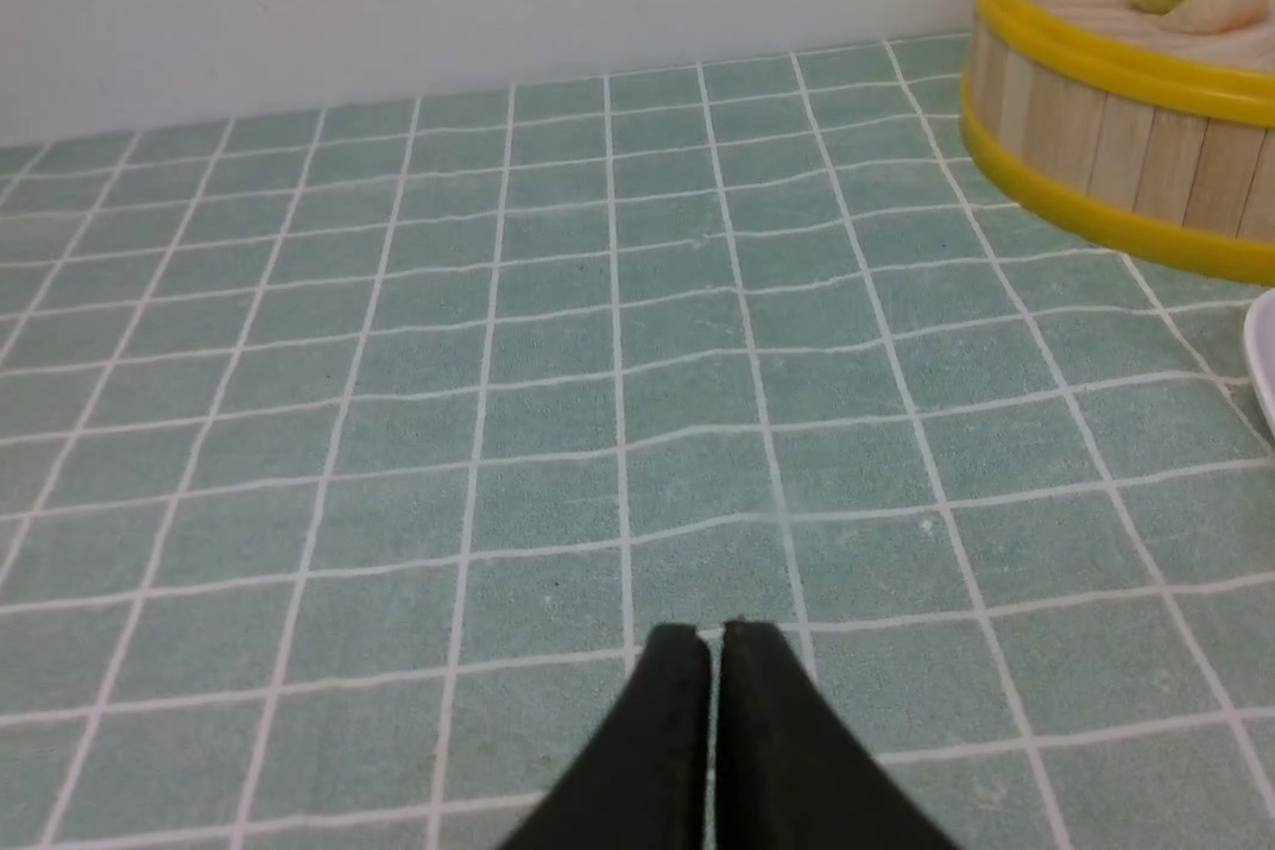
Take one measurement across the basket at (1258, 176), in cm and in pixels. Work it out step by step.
Physical size ≈ 6.9 cm
Opposite edges: (1182, 266), (1224, 66)
Apparent size = sqrt((1224 - 1182)^2 + (266 - 66)^2) = 204 px
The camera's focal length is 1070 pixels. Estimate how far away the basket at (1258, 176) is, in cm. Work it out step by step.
Depth = focal length * physical size / apparent size = 1070 * 6.9 / 204 = 36.2 cm
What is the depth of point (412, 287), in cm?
42.3
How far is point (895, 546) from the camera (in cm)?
30.4
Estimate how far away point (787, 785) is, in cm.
8.2
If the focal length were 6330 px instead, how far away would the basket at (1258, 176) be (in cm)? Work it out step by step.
Depth = focal length * physical size / apparent size = 6330 * 6.9 / 204 = 214.1 cm
